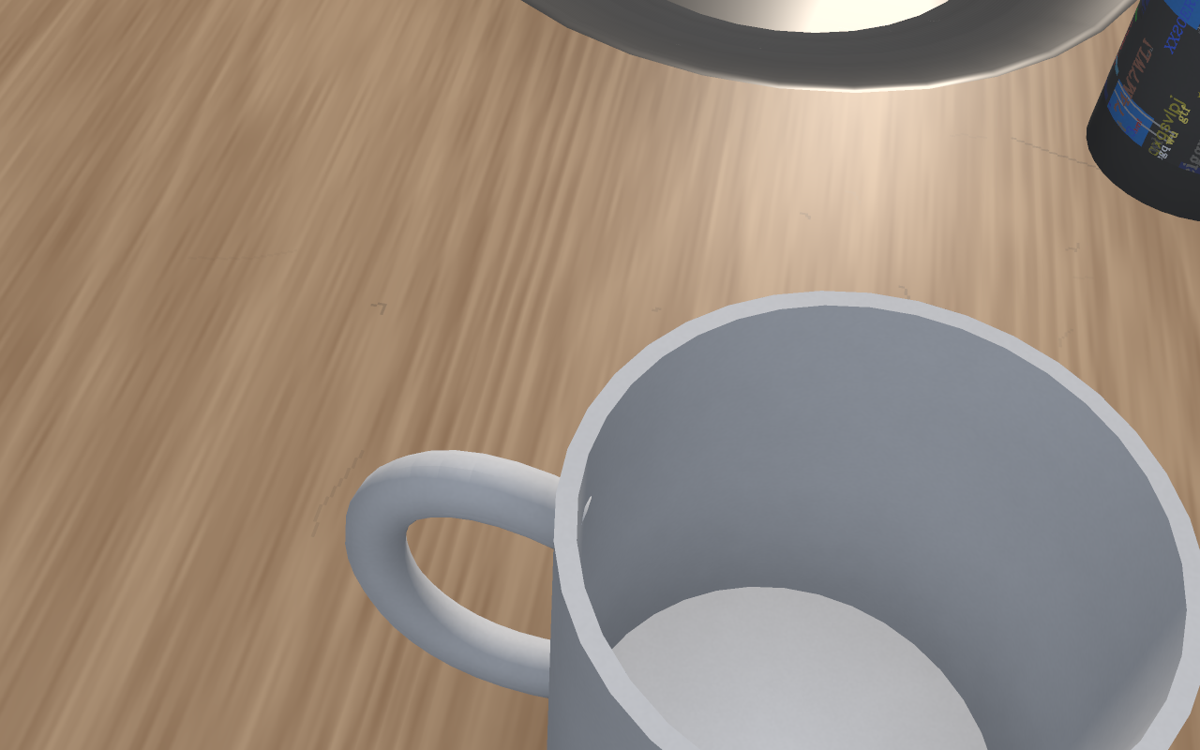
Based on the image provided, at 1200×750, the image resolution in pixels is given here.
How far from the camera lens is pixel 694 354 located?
197mm

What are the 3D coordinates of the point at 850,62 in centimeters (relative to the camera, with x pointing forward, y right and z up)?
(35.8, 6.8, 8.5)

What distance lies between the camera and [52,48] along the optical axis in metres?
0.368

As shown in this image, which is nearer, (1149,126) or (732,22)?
(1149,126)

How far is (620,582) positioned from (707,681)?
0.104 ft

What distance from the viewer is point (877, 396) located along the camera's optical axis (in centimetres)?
21.4

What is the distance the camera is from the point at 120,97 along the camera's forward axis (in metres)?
0.356

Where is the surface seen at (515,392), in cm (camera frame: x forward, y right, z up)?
(29.8, -1.9, -0.4)

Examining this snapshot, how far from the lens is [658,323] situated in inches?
12.33

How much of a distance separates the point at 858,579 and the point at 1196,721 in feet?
0.233

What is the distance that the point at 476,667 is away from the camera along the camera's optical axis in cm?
22.9

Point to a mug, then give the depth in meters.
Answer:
(824,547), 0.251 meters

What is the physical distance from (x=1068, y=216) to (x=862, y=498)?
0.146 metres

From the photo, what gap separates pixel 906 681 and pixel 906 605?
0.049 feet

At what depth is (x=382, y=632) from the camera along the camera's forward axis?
0.259 meters

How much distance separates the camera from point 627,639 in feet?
0.839

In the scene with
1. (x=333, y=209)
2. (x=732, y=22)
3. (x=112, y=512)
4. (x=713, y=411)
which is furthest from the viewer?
(x=732, y=22)

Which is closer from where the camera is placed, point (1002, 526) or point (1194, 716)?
point (1002, 526)
